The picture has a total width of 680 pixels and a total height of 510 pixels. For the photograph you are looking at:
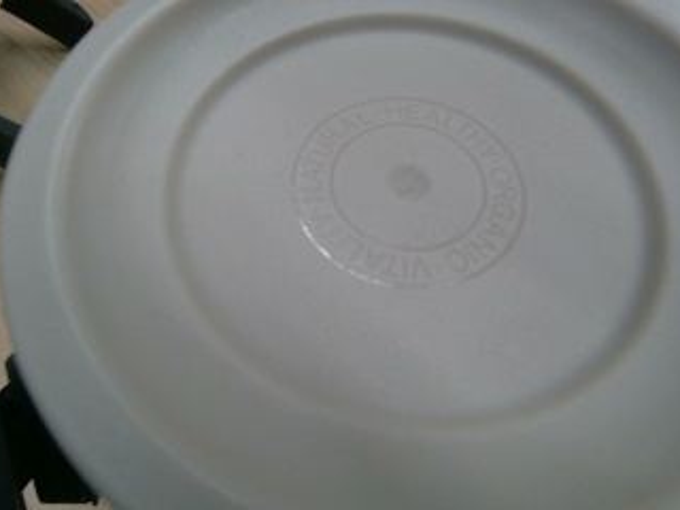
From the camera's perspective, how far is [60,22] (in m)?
0.25

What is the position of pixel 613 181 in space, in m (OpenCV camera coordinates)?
(0.065, -0.017, 0.111)

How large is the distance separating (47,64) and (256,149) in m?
0.23

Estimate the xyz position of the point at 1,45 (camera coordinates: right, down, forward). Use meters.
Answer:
(-0.199, -0.123, 0.262)

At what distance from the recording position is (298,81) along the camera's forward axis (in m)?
0.12

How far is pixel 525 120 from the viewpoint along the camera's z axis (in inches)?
4.72

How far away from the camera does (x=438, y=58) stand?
0.13 meters

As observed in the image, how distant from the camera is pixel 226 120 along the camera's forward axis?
0.360 feet

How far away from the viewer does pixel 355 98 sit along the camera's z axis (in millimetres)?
117

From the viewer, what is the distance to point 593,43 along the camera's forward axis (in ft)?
0.43

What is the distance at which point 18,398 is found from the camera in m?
0.07

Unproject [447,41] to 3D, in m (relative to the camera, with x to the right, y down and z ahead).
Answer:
(0.031, -0.061, 0.133)

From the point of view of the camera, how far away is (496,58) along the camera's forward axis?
13.2 cm

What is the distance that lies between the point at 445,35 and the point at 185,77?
7.5cm

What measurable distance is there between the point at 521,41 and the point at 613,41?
2.4 centimetres
